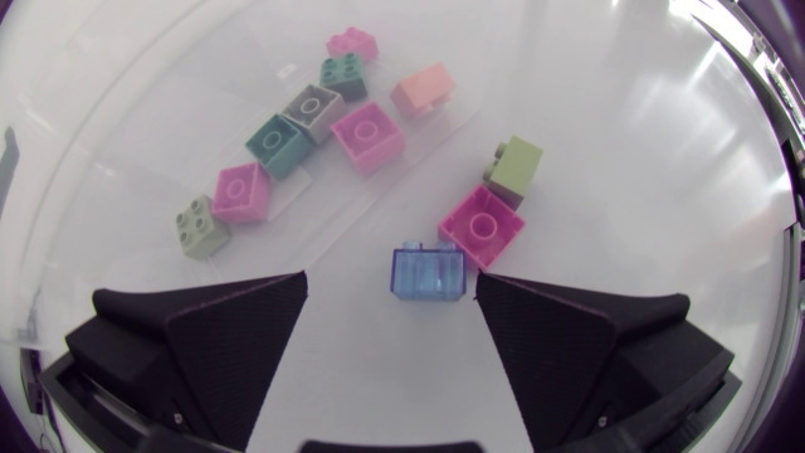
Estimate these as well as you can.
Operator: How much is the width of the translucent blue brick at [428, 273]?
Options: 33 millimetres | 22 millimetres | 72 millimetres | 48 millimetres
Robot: 22 millimetres
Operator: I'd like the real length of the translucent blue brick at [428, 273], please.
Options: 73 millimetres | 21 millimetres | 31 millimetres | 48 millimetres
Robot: 31 millimetres
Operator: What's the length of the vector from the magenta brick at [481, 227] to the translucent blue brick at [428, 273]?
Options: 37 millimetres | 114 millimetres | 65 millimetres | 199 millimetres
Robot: 37 millimetres
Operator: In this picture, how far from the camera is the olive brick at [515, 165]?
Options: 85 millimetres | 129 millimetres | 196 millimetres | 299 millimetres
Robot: 129 millimetres
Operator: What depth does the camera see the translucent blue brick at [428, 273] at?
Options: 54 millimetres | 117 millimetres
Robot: 117 millimetres
